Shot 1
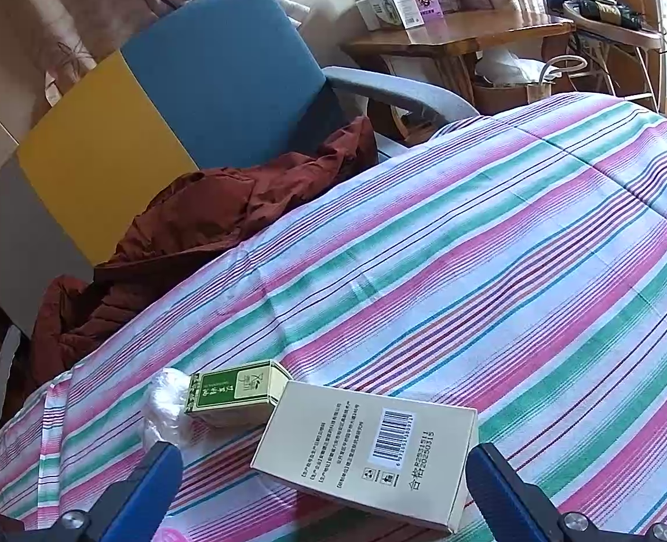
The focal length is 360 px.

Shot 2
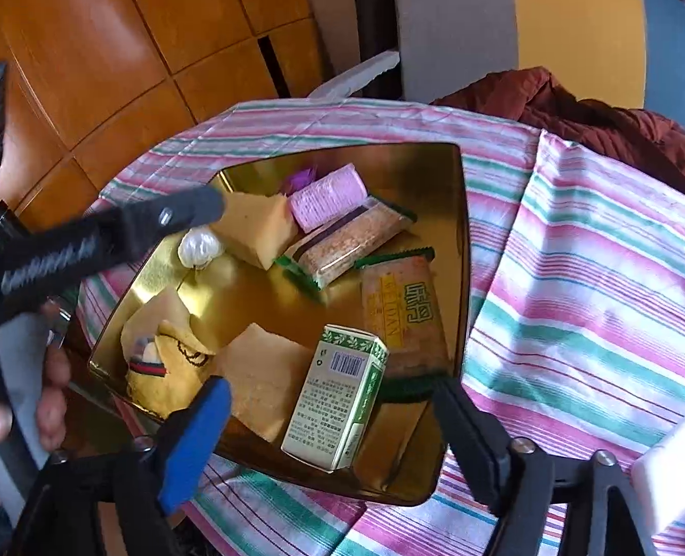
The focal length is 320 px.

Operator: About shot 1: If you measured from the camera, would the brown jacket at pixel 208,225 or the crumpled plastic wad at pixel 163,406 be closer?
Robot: the crumpled plastic wad
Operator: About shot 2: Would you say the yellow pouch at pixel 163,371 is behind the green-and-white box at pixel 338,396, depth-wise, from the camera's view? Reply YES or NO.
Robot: YES
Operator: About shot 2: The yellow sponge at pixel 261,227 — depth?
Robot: 253 mm
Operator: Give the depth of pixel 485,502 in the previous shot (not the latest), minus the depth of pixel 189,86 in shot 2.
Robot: -706 mm
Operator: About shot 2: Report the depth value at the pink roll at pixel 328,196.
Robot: 258 mm
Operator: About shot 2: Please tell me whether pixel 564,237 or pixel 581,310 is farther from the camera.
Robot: pixel 564,237
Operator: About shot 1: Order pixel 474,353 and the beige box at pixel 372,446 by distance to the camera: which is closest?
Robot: the beige box at pixel 372,446
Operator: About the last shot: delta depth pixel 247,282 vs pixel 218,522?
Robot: 133 mm
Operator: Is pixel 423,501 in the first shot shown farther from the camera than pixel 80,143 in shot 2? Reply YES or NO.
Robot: NO
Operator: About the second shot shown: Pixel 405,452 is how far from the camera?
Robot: 164 mm
